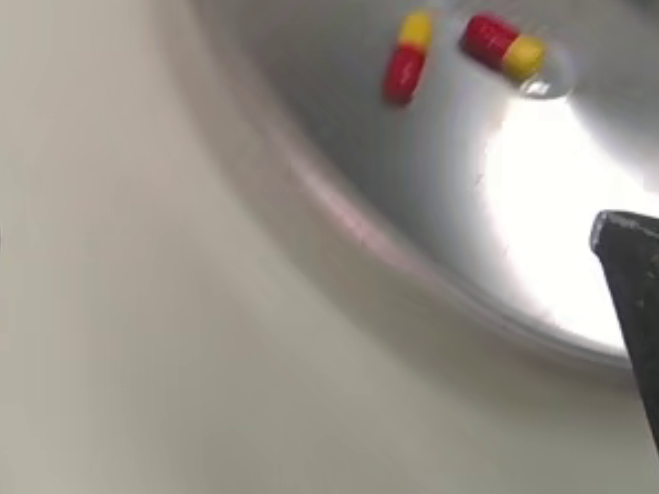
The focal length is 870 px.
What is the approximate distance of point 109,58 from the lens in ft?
0.643

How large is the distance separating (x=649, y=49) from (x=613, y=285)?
4.40 inches

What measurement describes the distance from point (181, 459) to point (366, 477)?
3.4cm

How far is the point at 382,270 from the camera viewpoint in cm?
17.6

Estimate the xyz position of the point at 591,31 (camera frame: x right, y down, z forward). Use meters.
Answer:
(0.059, -0.049, 0.199)

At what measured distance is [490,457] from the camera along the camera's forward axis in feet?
0.529

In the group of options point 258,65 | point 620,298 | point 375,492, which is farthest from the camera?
point 258,65

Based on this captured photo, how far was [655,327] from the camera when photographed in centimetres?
9.6

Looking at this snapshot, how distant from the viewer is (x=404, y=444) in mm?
165

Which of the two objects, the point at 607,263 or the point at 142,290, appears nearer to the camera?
the point at 607,263

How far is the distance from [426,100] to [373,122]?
0.043ft

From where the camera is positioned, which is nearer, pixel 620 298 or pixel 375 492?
pixel 620 298

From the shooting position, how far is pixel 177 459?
0.541 ft

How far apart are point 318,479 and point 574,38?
111 millimetres

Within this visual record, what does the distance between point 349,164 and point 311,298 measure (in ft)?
0.096

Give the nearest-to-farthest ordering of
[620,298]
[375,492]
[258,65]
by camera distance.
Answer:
[620,298], [375,492], [258,65]

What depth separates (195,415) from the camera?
16.8 centimetres

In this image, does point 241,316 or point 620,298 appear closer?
point 620,298

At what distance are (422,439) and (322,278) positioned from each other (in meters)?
0.037

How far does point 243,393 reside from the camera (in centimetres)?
17.0

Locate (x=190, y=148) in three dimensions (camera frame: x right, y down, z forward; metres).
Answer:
(-0.031, -0.022, 0.189)

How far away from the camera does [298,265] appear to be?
18.0cm

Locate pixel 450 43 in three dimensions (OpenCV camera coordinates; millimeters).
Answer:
(27, -46, 198)
